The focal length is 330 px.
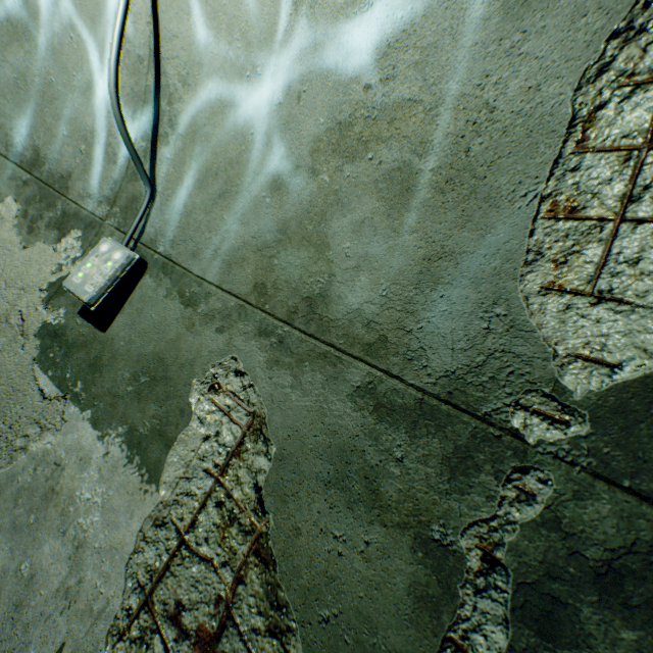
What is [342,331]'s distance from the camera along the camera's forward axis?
1276 mm

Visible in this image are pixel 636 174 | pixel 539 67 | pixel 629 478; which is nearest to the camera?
pixel 629 478

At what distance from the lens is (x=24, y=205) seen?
233 cm

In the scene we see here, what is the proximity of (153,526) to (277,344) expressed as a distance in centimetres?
91

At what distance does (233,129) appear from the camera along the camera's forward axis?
67.6 inches

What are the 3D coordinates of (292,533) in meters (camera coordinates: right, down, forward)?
(-0.11, 0.68, 1.08)

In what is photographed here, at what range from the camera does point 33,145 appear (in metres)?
2.32

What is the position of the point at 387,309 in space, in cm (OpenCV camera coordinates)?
(22, -6, 117)

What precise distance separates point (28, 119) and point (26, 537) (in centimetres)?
267

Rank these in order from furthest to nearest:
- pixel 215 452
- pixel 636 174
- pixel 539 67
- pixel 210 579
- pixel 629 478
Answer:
pixel 215 452, pixel 210 579, pixel 539 67, pixel 636 174, pixel 629 478

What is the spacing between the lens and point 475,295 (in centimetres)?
99

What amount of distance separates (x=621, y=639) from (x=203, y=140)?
2.41m

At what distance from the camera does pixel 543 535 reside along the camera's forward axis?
0.76 meters

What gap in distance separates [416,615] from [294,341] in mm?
956

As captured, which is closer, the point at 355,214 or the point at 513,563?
the point at 513,563

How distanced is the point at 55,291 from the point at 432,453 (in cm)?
251

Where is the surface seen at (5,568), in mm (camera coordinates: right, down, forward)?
(-1538, 1161, 1564)

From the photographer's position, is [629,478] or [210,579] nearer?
[629,478]

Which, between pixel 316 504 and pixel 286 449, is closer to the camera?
pixel 316 504

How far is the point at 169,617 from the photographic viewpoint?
3.79 ft

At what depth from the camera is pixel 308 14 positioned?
1.32 metres

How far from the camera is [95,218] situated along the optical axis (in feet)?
7.27

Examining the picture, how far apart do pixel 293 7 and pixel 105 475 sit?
2259 millimetres
